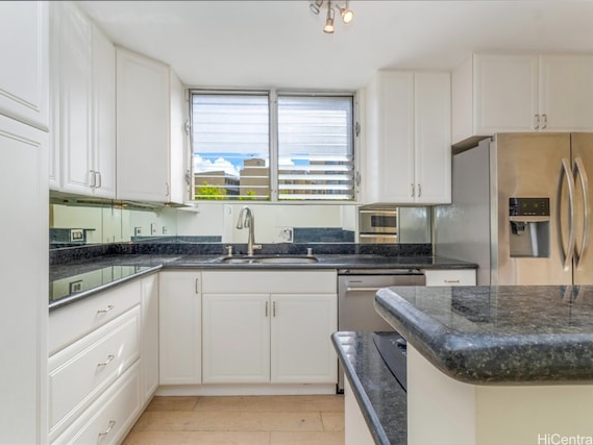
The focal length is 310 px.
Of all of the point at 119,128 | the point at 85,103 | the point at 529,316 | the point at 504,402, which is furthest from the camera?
the point at 119,128

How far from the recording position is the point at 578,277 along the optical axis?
5.07 ft

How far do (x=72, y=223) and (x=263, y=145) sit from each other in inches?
45.6

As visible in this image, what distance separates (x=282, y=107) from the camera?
2051 millimetres

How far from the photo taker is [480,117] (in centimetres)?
172

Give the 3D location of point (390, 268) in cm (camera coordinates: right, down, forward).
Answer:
(50, 25, 168)

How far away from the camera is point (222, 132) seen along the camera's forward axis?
2027 mm

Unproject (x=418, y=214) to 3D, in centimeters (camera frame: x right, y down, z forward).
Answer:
(85, -6, 219)

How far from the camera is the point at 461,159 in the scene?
1.82 meters

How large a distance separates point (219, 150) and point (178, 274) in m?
0.84

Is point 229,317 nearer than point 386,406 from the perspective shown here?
No

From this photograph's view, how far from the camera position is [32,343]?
698 mm

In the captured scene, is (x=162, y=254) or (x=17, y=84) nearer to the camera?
(x=17, y=84)

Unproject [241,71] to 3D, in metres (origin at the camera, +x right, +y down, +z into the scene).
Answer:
(-0.31, -0.85, 1.76)

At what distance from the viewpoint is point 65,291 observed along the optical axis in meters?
0.97

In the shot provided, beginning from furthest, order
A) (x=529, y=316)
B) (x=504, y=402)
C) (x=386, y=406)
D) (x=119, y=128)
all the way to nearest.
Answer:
(x=119, y=128), (x=386, y=406), (x=529, y=316), (x=504, y=402)

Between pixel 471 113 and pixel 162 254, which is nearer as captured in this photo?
pixel 471 113

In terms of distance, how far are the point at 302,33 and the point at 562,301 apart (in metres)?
1.45

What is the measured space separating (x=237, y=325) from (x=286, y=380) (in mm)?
395

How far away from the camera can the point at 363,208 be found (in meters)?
2.15

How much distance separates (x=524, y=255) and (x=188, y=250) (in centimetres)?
194

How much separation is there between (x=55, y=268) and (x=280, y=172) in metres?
1.31

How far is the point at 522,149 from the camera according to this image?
1578 millimetres
